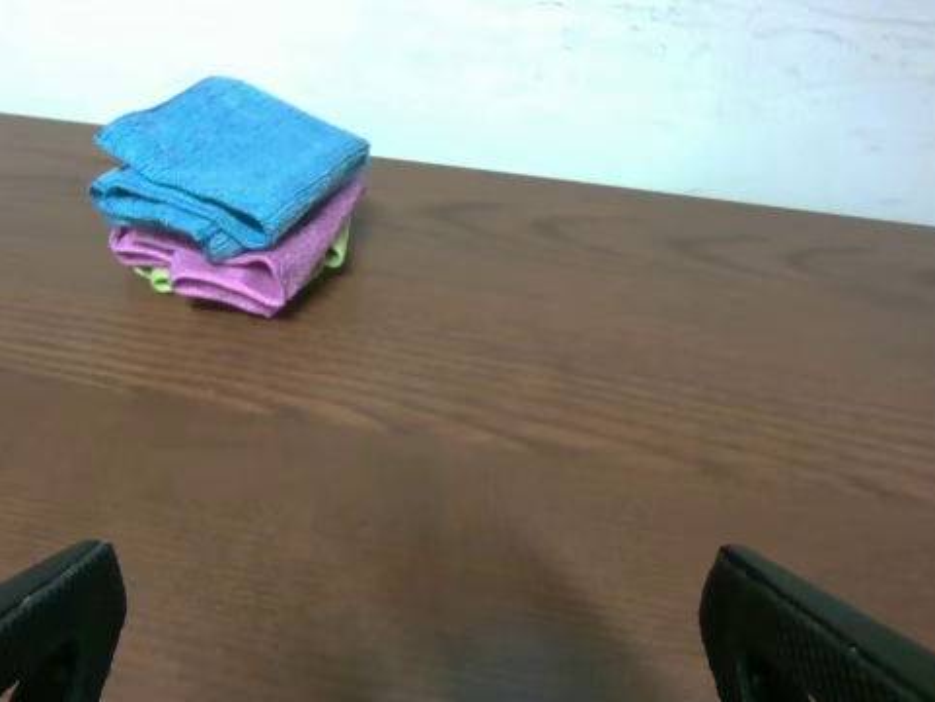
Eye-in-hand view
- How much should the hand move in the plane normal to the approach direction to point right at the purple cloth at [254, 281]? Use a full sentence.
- To line the gripper up with the purple cloth at [254, 281] in its own frame, it should move 8.8 centimeters left and 5.1 centimeters down.
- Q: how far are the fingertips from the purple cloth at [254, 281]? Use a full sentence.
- Measured at the fingertips, my distance to the purple cloth at [254, 281] is 29.2 centimeters.
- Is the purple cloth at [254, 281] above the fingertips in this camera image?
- Yes.
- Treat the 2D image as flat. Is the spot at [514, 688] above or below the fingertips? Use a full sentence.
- In the 2D image, the spot at [514, 688] is below the fingertips.
